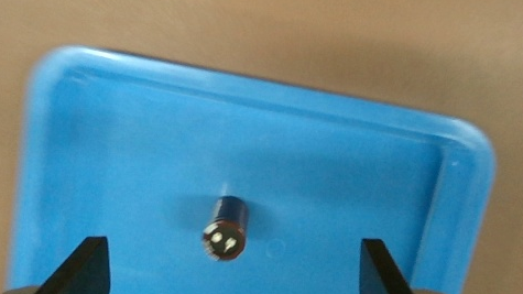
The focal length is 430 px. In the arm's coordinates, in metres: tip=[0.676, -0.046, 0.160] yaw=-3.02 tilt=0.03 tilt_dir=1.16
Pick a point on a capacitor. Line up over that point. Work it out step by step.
Capacitor: pixel (225, 233)
Going straight down, the gripper lands at: (251, 158)
Error right in the picture ~ -0.017 m
Error up in the picture ~ -0.041 m
Picture right, in the arm's axes = (cos(yaw), sin(yaw)) = (cos(-3.02), sin(-3.02)) = (-0.993, -0.121)
Picture up, in the arm's axes = (-sin(yaw), cos(yaw)) = (0.121, -0.993)
Move = error right * picture right + error up * picture up = -0.017 * (-0.993, -0.121) + (-0.041) * (0.121, -0.993) = (0.012, 0.043) m
Goal = tip + move = (0.676, -0.046) + (0.012, 0.043) = (0.688, -0.003) m
Length of the move = sqrt(0.012**2 + 0.043**2) = 0.045 m
Lined up already (within 0.02 m)? 0.045 >= 0.02, so no
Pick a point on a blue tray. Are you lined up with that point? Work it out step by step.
Blue tray: pixel (137, 142)
Going straight down, the gripper lands at: (251, 158)
Error right in the picture ~ -0.087 m
Error up in the picture ~ 0.014 m
Picture right, in the arm's axes = (cos(yaw), sin(yaw)) = (cos(-3.02), sin(-3.02)) = (-0.993, -0.121)
Picture up, in the arm's axes = (-sin(yaw), cos(yaw)) = (0.121, -0.993)
Move = error right * picture right + error up * picture up = -0.087 * (-0.993, -0.121) + 0.014 * (0.121, -0.993) = (0.088, -0.003) m
Goal = tip + move = (0.676, -0.046) + (0.088, -0.003) = (0.764, -0.049) m
Length of the move = sqrt(0.088**2 + (-0.003)**2) = 0.088 m
Lined up (within 0.02 m)? 0.088 >= 0.02, so no
